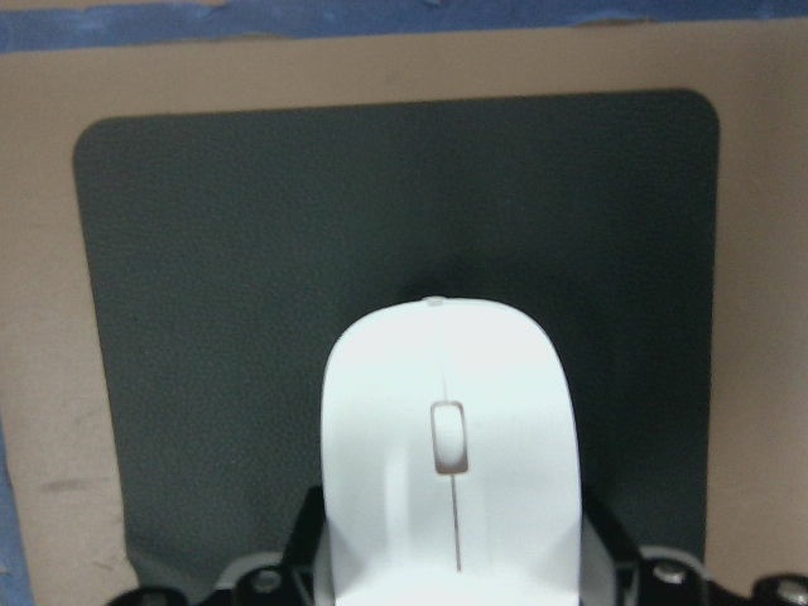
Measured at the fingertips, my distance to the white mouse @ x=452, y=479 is 34 mm.
